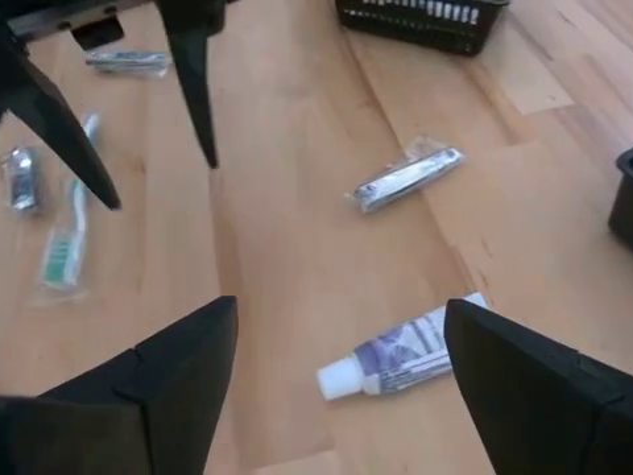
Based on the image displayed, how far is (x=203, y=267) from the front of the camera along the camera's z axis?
263 millimetres

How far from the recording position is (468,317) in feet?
0.30

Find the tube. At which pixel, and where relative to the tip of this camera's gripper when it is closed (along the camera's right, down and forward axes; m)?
[404, 356], offset (0.033, 0.038, 0.094)

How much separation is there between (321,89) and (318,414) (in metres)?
0.25

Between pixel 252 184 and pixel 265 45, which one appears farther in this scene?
pixel 265 45

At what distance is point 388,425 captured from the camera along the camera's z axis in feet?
0.67

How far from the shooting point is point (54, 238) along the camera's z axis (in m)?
0.28

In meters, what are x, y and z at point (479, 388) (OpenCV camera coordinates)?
(0.033, 0.031, 0.088)

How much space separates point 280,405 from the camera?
0.21 m

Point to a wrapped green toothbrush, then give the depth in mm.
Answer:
(63, 251), 268 mm

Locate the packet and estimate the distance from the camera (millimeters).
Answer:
(409, 178), 274 millimeters

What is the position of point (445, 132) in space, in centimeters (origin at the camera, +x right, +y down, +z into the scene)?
(9.2, -7.5, 30.9)

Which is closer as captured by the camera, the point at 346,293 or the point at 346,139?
the point at 346,293

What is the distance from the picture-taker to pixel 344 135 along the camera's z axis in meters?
0.32

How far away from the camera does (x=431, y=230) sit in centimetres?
26.4

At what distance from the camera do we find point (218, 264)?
0.26 metres

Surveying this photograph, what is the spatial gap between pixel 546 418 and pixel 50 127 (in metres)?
0.19

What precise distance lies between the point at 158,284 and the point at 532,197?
23.9cm

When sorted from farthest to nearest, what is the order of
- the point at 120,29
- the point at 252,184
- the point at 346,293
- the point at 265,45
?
1. the point at 265,45
2. the point at 252,184
3. the point at 346,293
4. the point at 120,29

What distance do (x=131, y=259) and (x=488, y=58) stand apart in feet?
1.03
